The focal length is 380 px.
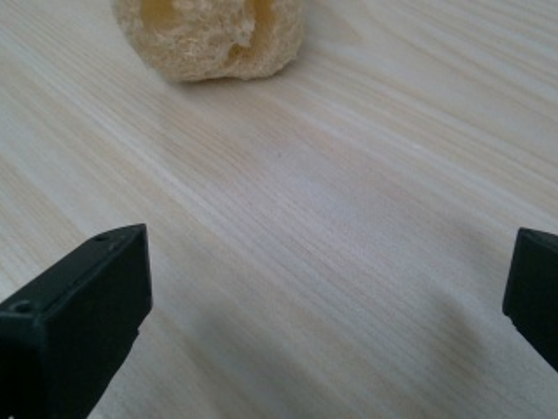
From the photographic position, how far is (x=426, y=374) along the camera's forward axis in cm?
10.1

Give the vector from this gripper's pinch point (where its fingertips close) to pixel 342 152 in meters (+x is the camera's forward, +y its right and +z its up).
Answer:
(0.023, 0.011, 0.027)

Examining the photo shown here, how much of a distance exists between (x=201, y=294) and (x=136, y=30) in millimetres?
85

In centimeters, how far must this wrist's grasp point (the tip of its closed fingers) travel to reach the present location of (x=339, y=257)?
1.2

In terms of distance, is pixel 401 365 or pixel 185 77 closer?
pixel 401 365

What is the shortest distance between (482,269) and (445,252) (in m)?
0.01

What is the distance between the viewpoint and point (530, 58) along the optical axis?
0.15 meters

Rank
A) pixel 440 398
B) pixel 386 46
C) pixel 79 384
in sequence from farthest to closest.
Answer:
pixel 386 46 → pixel 440 398 → pixel 79 384

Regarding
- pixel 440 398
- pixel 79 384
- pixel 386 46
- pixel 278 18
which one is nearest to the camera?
pixel 79 384

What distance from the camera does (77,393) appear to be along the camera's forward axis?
0.06 meters

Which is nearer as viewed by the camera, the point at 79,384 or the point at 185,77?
the point at 79,384

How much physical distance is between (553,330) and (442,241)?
4.9cm

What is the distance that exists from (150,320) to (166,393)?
2.1 cm

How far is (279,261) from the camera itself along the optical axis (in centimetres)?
11.7

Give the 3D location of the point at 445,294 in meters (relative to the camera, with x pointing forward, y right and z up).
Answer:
(0.110, 0.049, -0.025)

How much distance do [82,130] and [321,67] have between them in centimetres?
9.7

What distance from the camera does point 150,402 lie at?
0.331ft

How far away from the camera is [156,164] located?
0.14 m

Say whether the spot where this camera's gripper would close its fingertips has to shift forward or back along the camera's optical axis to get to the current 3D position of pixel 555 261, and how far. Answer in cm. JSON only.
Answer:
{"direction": "back", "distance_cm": 4.2}

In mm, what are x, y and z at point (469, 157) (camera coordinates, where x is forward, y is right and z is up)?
(132, 68, 18)

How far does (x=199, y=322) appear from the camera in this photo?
0.361ft

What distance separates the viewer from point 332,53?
6.25 inches

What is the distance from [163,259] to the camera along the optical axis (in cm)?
11.9

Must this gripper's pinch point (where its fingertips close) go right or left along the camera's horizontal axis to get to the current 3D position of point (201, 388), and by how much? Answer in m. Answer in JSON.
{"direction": "left", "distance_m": 0.033}

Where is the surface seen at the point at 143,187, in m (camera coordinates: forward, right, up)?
(0.132, -0.046, 0.008)

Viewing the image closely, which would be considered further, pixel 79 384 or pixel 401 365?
pixel 401 365
